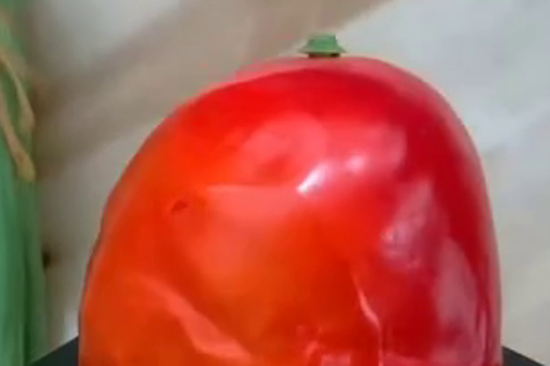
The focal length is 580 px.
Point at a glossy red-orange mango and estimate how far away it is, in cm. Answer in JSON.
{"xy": [293, 309], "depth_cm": 6.7}
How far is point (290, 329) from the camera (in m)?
0.067
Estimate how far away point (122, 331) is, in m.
0.073
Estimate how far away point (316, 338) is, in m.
0.067
